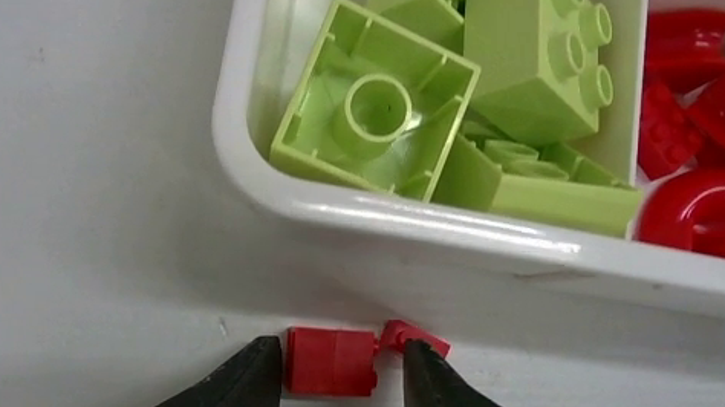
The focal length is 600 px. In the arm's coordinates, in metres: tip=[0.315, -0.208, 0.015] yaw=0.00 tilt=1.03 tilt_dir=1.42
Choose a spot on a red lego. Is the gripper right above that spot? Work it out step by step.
Red lego: pixel (329, 361)
Spot straight below the gripper: (348, 350)
Offset right in the image ≈ -0.006 m
Offset up in the image ≈ -0.003 m
Image right, in the arm's axes = (cos(yaw), sin(yaw)) = (cos(0.00), sin(0.00)) = (1.000, 0.000)
Image up, in the arm's axes = (-sin(yaw), cos(yaw)) = (0.000, 1.000)
Move = offset right · image right + offset up · image up = -0.006 · (1.000, 0.000) + (-0.003) · (0.000, 1.000) = (-0.006, -0.003) m
Goal = tip + move = (0.315, -0.208) + (-0.006, -0.003) = (0.309, -0.211) m
Length of the move = √((-0.006)² + (-0.003)²) = 0.007 m
Lined up (within 0.02 m)? 0.007 < 0.02, so yes
